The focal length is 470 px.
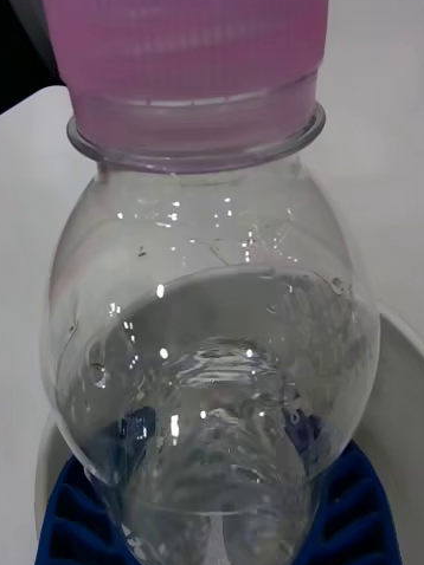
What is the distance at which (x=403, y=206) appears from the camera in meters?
0.515

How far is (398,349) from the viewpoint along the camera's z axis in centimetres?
23.8

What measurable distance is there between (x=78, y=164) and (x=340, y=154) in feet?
1.102

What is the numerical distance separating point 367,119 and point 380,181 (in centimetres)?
9.4

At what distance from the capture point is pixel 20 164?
62.9 centimetres

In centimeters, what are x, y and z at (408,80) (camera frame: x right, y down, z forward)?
(25.1, -25.9, 58.8)

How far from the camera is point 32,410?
481 mm

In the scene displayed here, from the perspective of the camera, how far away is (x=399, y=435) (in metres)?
0.260

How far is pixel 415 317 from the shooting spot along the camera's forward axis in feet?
1.517

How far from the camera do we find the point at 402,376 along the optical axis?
24.5 cm

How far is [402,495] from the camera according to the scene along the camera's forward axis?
0.254m

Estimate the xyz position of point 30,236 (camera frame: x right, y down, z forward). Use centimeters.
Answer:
(-22.5, -5.7, 57.6)

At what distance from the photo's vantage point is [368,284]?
1.577 ft

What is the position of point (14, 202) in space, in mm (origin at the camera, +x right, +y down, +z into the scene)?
(-256, -104, 602)

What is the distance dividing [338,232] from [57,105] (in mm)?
445
